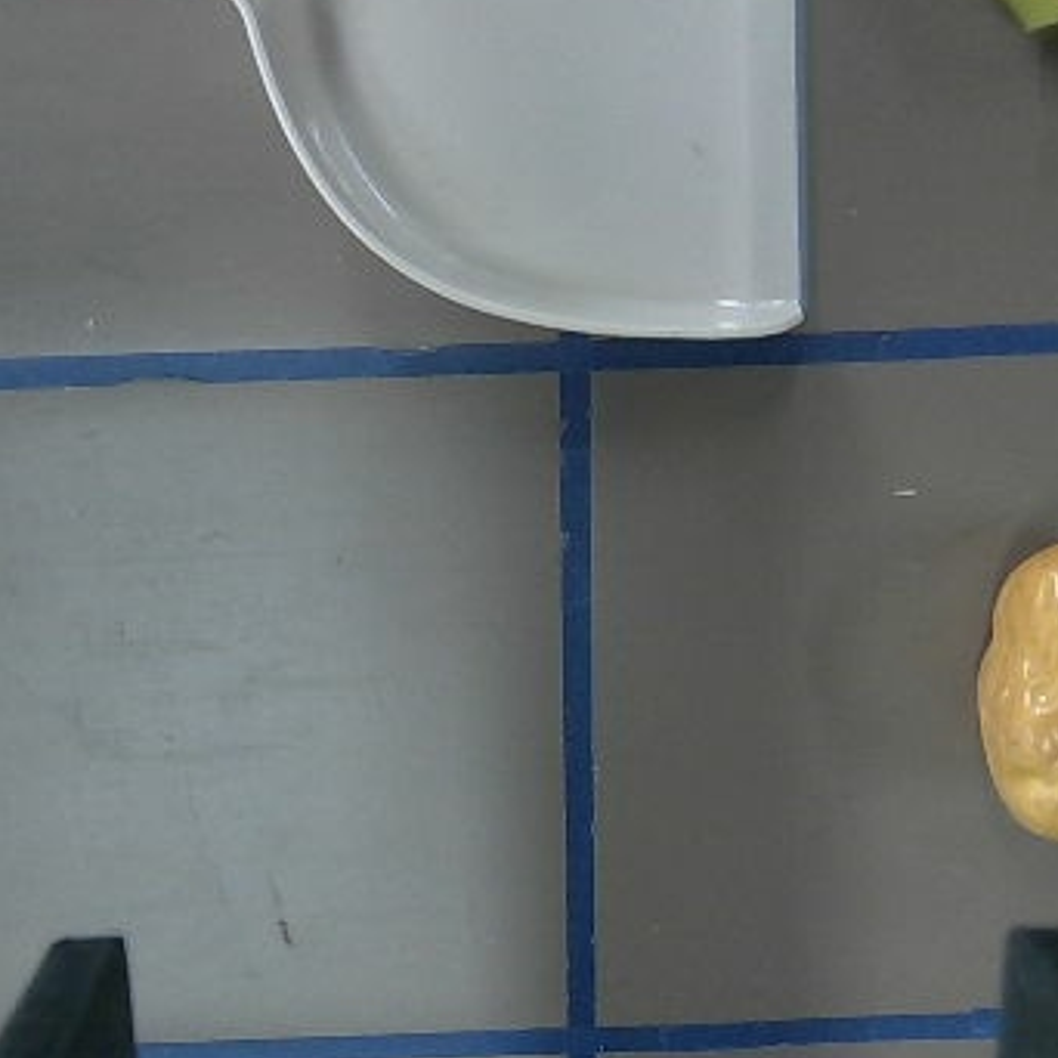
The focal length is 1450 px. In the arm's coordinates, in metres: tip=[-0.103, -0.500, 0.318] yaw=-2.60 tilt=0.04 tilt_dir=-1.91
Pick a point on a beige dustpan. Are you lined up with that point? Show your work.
Beige dustpan: pixel (530, 72)
Going straight down, the gripper lands at: (488, 538)
Error right in the image ≈ 0.016 m
Error up in the image ≈ 0.145 m
Image right, in the arm's axes = (cos(yaw), sin(yaw)) = (cos(-2.60), sin(-2.60)) = (-0.857, -0.516)
Image up, in the arm's axes = (-sin(yaw), cos(yaw)) = (0.516, -0.857)
Move = error right × image right + error up × image up = 0.016 × (-0.857, -0.516) + 0.145 × (0.516, -0.857) = (0.061, -0.133) m
Target = tip + move = (-0.103, -0.500) + (0.061, -0.133) = (-0.042, -0.633) m
Distance to move = √(0.061² + (-0.133)²) = 0.146 m
Lined up (within 0.02 m)? 0.146 ≥ 0.02, so no
